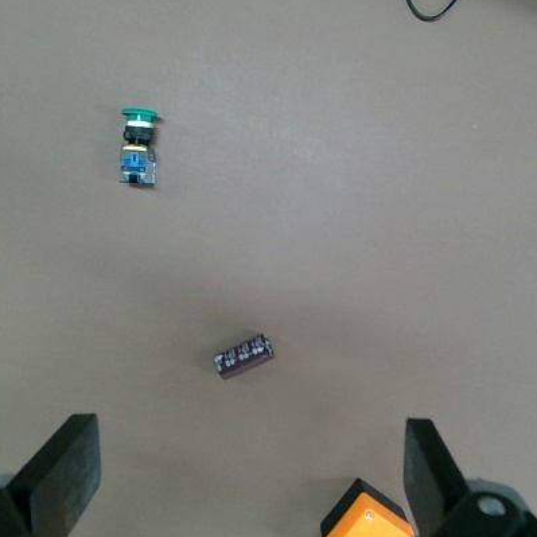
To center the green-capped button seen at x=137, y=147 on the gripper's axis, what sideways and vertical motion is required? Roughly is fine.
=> Left by 14 cm / up by 11 cm
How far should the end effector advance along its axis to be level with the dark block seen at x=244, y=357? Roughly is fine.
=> Around 40 cm
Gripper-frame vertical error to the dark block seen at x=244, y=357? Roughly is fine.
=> Down by 11 cm
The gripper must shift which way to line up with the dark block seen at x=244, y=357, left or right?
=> Left
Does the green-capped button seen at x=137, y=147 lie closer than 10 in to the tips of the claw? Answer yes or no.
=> No
